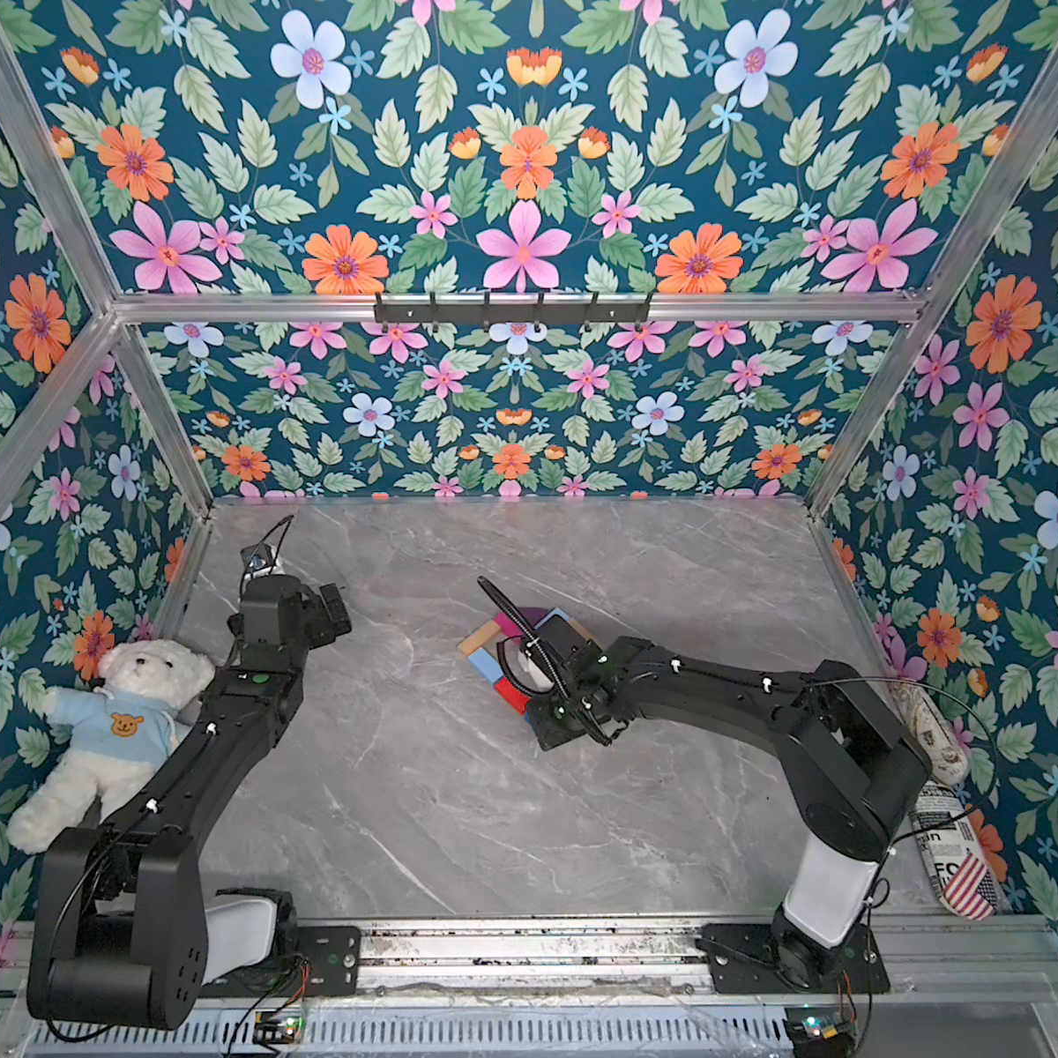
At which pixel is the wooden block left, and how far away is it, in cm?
(467, 648), 100.7 cm
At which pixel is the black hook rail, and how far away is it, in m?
(398, 306), 0.939 m
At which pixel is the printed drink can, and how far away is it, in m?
(959, 858), 0.796 m
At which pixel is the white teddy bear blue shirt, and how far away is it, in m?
(116, 727), 0.849 m
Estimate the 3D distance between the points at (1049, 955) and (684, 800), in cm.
43.9
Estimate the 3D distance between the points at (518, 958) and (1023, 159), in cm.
113.8
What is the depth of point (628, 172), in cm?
82.1
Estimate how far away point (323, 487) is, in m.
1.24
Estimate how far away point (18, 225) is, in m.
0.79
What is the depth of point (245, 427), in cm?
113.8
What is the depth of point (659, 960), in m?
0.76
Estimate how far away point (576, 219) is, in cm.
86.4
